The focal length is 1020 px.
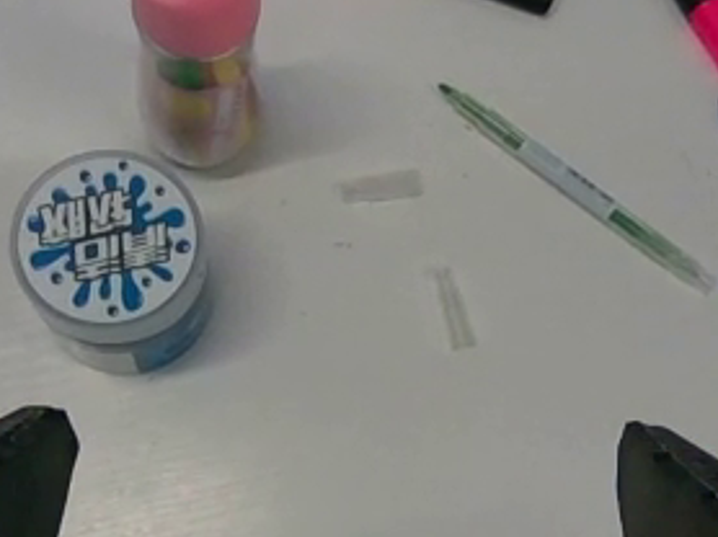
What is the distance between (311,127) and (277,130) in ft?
0.047

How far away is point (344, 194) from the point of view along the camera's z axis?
0.426 metres

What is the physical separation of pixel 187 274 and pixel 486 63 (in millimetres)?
186

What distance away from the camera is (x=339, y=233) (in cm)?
42.1

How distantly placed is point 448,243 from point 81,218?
0.155m

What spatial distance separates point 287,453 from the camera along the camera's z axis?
0.391 meters

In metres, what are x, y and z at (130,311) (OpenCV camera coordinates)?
(-0.074, 0.014, 0.332)

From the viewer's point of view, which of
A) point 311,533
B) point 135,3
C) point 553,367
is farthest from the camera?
point 553,367

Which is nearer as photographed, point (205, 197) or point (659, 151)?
point (205, 197)

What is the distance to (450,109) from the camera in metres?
0.444

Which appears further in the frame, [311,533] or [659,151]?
[659,151]

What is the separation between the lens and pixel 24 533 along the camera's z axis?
133 mm

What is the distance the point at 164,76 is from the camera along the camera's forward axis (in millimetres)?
355

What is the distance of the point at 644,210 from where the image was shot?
440 mm

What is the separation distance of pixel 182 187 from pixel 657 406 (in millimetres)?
212

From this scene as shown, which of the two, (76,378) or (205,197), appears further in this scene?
(205,197)

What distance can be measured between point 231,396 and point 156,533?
5.9 cm

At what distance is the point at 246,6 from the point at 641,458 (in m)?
0.227

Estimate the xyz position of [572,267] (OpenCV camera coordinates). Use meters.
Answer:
(0.090, 0.000, 0.428)

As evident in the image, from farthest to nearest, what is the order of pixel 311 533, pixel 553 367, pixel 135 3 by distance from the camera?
pixel 553 367 > pixel 311 533 > pixel 135 3

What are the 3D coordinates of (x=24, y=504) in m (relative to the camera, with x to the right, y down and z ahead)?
(-0.044, 0.031, 0.133)

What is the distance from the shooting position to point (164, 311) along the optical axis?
336mm

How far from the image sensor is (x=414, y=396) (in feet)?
1.322
